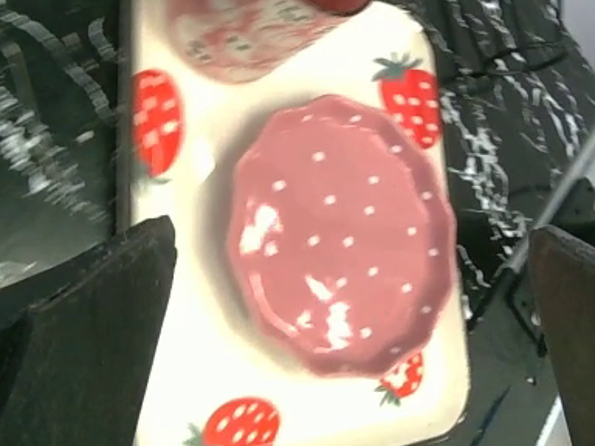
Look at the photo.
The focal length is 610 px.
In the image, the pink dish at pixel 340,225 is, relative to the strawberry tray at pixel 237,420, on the right.
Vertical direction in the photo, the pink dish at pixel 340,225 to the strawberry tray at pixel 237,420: down.
